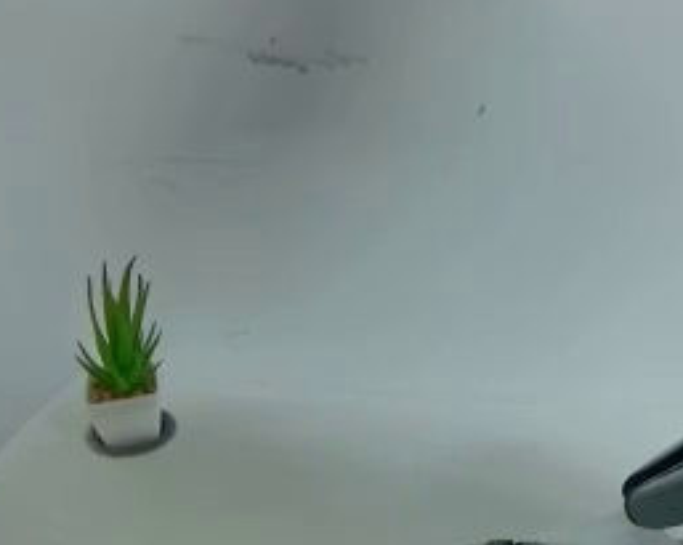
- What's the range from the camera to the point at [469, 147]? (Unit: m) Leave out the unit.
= 0.360
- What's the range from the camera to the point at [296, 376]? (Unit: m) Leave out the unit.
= 0.400
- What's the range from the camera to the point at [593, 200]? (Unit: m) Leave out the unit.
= 0.361
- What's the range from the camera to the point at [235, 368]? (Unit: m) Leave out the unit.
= 0.400
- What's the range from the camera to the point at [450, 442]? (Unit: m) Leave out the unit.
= 0.321
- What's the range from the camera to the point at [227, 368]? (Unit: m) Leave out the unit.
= 0.401
